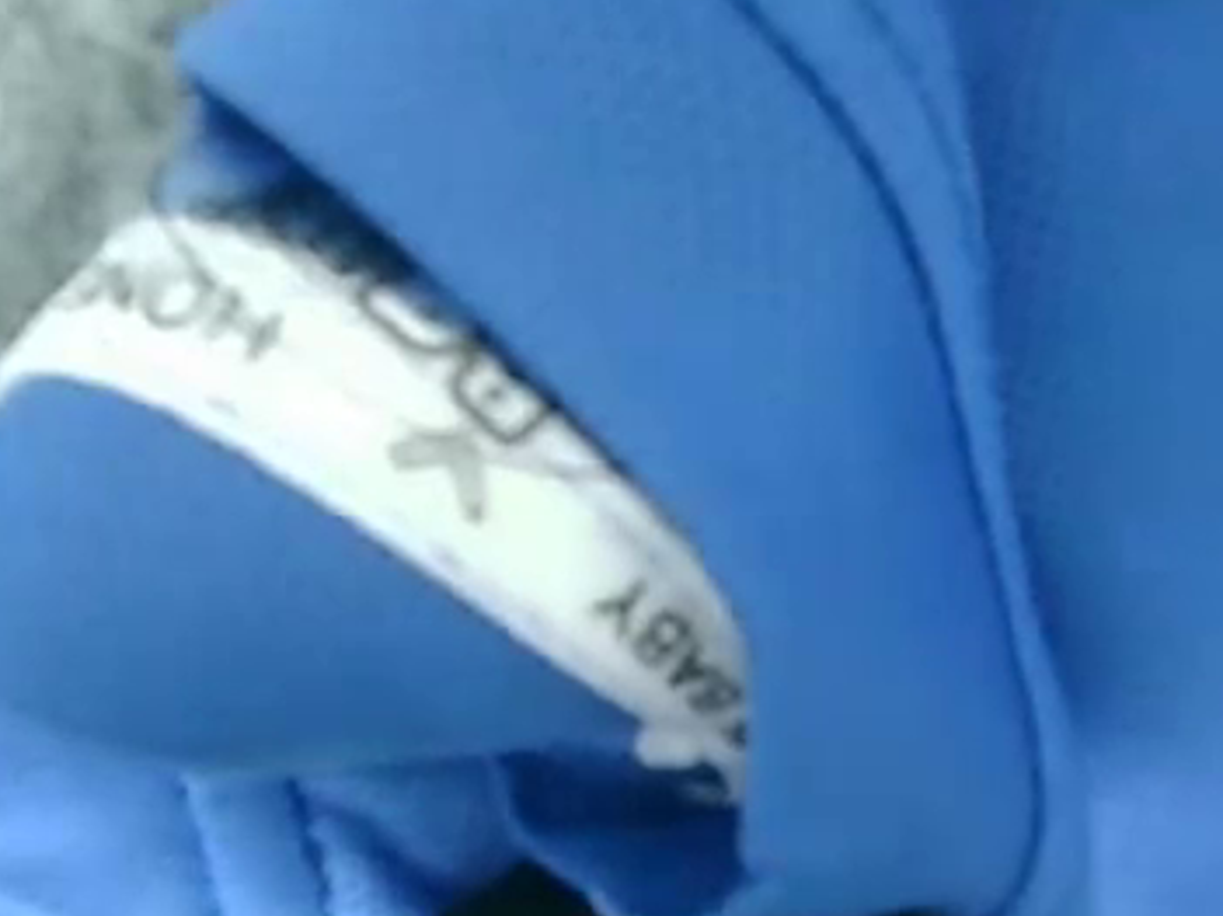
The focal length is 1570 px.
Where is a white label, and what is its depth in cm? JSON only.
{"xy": [294, 360], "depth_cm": 8.5}
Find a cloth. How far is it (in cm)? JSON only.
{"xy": [1217, 255], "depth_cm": 9.9}
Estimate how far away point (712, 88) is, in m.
0.085
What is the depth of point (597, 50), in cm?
8.3
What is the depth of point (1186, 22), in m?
0.093
